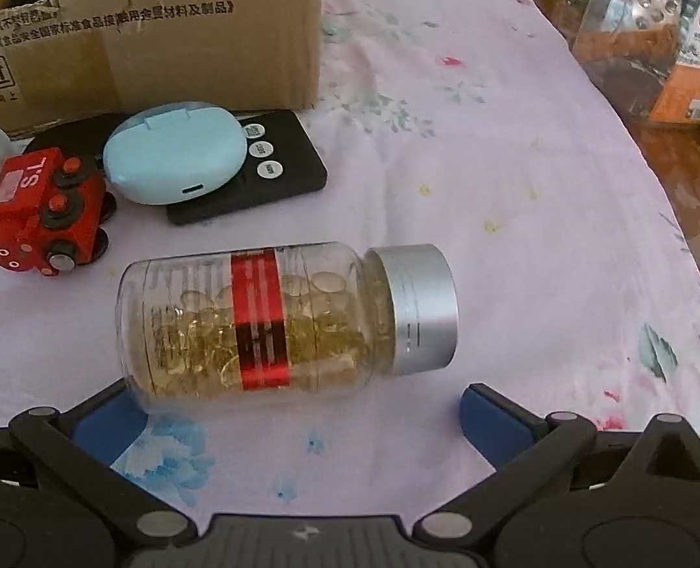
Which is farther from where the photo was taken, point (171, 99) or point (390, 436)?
point (171, 99)

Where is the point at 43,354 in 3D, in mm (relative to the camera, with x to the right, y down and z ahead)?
(-109, 26, 147)

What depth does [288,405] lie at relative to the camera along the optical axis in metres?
0.15

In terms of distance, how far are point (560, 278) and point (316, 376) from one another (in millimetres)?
123

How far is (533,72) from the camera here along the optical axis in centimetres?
28.4

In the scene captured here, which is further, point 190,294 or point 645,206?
point 645,206

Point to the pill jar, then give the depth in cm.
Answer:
(283, 324), 11.3 cm

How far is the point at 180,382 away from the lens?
10.7 centimetres

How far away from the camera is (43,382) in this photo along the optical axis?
0.14 meters

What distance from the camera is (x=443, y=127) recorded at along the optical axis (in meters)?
0.24

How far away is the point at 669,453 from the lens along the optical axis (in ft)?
0.24

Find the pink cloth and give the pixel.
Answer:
(484, 191)

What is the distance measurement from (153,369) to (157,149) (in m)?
0.10

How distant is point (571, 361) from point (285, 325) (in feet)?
0.38

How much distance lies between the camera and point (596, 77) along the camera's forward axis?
11.21 inches

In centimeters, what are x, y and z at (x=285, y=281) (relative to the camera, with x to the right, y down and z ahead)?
(-1.6, -0.1, 11.7)

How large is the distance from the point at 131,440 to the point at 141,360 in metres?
0.03

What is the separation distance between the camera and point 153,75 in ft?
0.64

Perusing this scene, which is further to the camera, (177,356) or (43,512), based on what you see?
(177,356)

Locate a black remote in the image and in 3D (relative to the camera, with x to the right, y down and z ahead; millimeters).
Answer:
(256, 182), at (-38, -41, 191)
